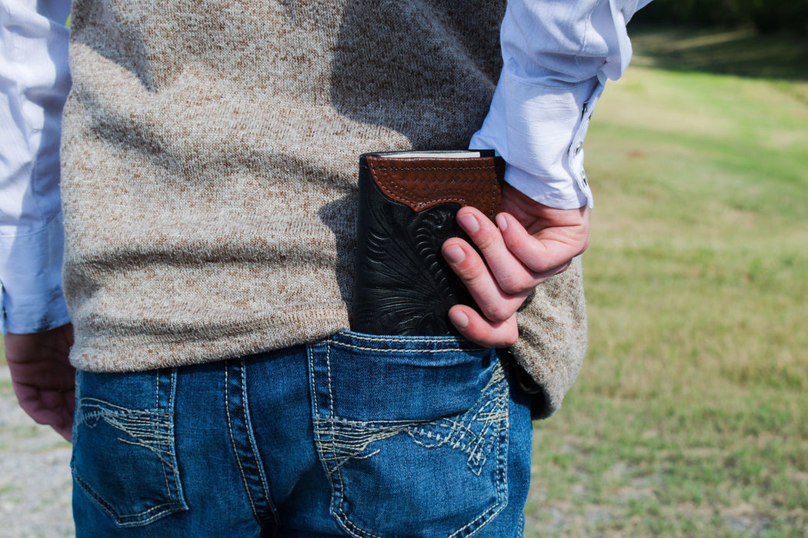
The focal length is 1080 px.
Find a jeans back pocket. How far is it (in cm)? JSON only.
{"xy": [127, 444], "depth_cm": 80.3}
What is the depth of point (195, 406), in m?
0.790
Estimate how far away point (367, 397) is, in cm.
77.2
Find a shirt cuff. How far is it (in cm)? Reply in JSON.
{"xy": [542, 137], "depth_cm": 74.1}
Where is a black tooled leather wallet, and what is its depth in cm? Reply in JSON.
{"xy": [415, 237], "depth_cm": 78.1}
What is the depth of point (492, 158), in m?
0.765
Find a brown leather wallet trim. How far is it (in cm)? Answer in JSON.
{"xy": [441, 180], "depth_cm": 76.4}
